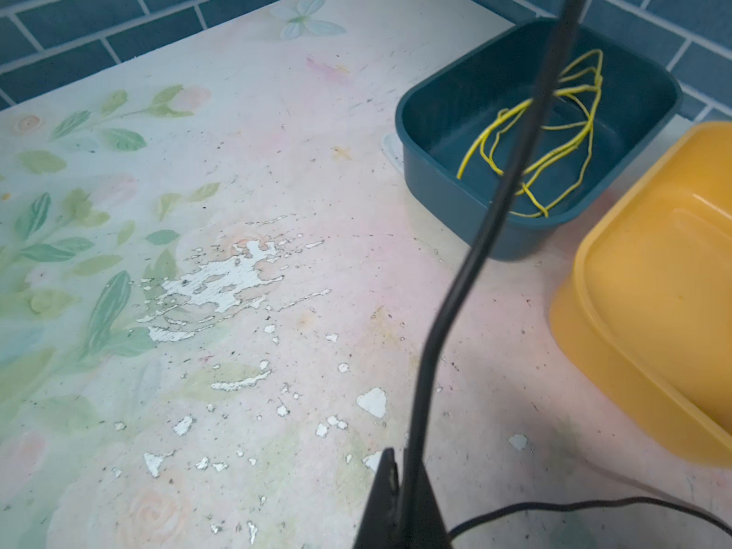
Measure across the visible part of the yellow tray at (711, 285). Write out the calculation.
True size: about 22.8 cm
Edges: (688, 131), (688, 460)
Size in the image = 460 - 131 = 329 px
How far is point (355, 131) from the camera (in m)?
0.333
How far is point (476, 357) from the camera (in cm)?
23.1
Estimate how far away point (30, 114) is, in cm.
33.0
